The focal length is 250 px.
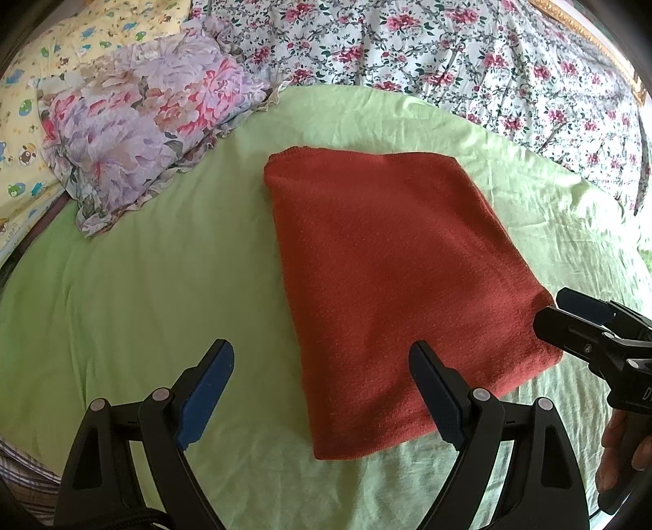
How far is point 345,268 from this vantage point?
18.8 cm

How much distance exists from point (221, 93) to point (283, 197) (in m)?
0.26

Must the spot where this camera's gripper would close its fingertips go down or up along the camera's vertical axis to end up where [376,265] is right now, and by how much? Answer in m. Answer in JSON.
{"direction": "up", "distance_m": 0.041}

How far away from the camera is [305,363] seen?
0.16m

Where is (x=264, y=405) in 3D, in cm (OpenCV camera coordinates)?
(-4.2, 9.8, 16.7)

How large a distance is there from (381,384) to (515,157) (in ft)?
1.61

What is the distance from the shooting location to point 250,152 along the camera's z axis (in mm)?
318

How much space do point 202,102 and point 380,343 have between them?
404mm

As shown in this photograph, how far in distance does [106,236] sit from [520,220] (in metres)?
0.60

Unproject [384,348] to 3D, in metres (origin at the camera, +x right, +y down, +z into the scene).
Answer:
(0.042, 0.050, 0.159)

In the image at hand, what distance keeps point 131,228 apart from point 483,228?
16.14 inches

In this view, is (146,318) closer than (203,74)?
Yes

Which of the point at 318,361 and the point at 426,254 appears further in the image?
the point at 426,254

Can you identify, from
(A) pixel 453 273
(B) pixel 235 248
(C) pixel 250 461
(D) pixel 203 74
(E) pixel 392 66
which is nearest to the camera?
(C) pixel 250 461

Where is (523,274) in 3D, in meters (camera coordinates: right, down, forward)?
(0.194, 0.000, 0.184)

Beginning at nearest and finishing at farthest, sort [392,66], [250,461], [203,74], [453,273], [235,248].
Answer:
[250,461] < [453,273] < [235,248] < [203,74] < [392,66]

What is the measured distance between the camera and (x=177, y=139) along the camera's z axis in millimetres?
283

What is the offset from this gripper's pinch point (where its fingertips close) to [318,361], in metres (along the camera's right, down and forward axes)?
(-0.001, 0.022, 0.026)

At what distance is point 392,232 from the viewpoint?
207 millimetres

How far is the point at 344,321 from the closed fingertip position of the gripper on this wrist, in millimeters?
41

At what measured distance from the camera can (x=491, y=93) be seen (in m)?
0.29

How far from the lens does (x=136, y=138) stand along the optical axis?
0.24m

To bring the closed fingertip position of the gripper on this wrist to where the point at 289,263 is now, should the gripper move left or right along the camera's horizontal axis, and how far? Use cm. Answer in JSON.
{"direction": "left", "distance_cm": 2.4}

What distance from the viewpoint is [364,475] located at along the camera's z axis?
138 mm

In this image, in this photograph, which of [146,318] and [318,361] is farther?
[146,318]

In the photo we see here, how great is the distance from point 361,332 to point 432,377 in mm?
78

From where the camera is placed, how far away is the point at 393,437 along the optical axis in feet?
0.44
